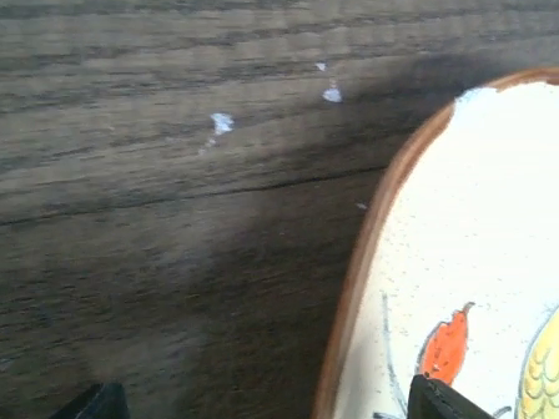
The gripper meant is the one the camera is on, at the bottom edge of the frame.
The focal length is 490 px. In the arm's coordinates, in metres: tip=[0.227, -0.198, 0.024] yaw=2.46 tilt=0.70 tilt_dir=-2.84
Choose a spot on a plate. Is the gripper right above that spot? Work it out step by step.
Plate: at (502, 281)
Where the gripper would land: (236, 395)
Gap right in the image: about 0.074 m
Gap up in the image: about 0.026 m
Image right, in the arm's axes = (cos(yaw), sin(yaw)) = (cos(2.46), sin(2.46)) = (-0.777, 0.630)
Image up, in the arm's axes = (-sin(yaw), cos(yaw)) = (-0.630, -0.777)
Move = gap right * image right + gap up * image up = 0.074 * (-0.777, 0.630) + 0.026 * (-0.630, -0.777) = (-0.074, 0.026) m
Target = tip + move = (0.227, -0.198) + (-0.074, 0.026) = (0.153, -0.172) m
Distance to move = sqrt((-0.074)^2 + 0.026^2) = 0.078 m
Lined up (within 0.02 m)? 0.078 >= 0.02, so no
